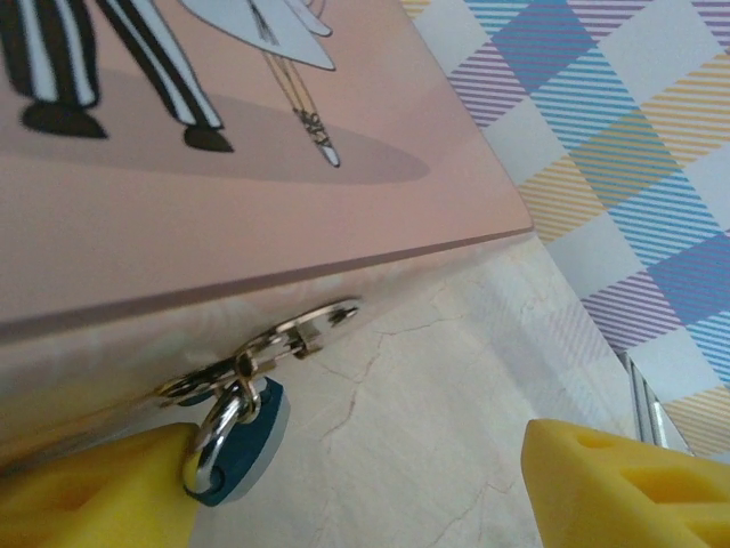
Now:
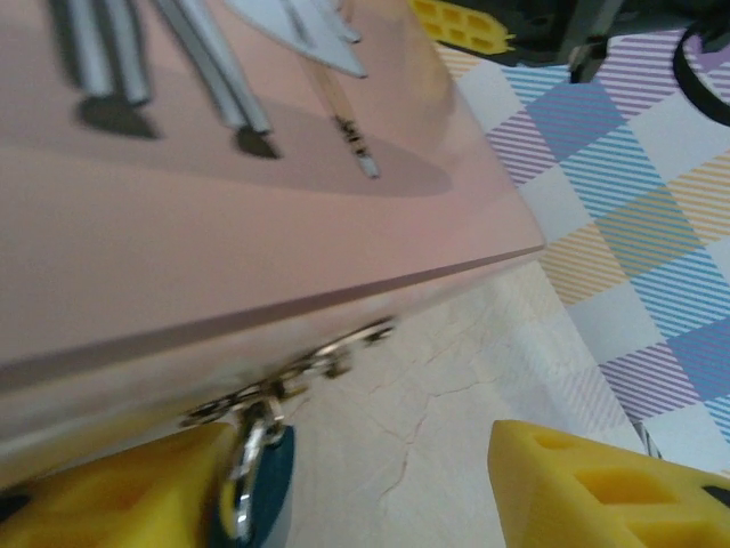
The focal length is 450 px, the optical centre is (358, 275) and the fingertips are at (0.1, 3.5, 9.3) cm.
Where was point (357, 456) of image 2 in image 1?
[295, 397]
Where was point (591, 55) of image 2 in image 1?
out of view
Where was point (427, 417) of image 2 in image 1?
[379, 356]
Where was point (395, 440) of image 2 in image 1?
[341, 380]
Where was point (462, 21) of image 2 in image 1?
out of view
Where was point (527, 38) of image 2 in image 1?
out of view
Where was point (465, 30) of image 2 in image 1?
out of view
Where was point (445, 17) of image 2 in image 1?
out of view
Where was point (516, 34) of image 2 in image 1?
out of view
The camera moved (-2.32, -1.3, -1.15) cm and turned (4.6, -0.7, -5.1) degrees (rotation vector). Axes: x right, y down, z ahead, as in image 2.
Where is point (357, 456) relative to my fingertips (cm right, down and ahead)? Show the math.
Same point in image 1: (295, 397)
Lens distortion: small
With the camera's turn undone = (295, 397) rotated by (-4.6, 0.7, 5.1) degrees = (287, 430)
Shift in x = 287 - 357 = -70 px
Pixels from centre = 287 - 358 = -71 px
Depth = (focal length · move right - pixels from centre · move ahead) / shift = (450 · (-2.32) - (-71) · (-1.15)) / (-70) = (-1044 - 81.65) / (-70) = -1125.65 / (-70) = 16.1 cm
Right of the camera = (x - centre x) · depth / focal length = (357 - 358) · 16.1 / 450 = 0.0 cm
Down from the camera = (y - centre y) · depth / focal length = (456 - 275) · 16.1 / 450 = 6.5 cm
From the fingertips = (right, down, depth) - fingertips = (0.0, 6.5, 16.1) - (0.1, 3.5, 9.3) = (-0.1, 3.0, 6.8) cm
If I closed now, would that point be between the fingertips? no
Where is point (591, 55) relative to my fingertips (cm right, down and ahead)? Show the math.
Same point in image 1: out of view, so can't triangulate
Depth by eye ≈ 18.7 cm
Right of the camera ≈ 9.8 cm
Down from the camera ≈ -9.3 cm
From the fingertips = (right, down, depth) - fingertips = (9.8, -9.3, 18.7) - (0.1, 3.5, 9.3) = (9.7, -12.8, 9.4) cm
If I closed now, would that point be between the fingertips? no
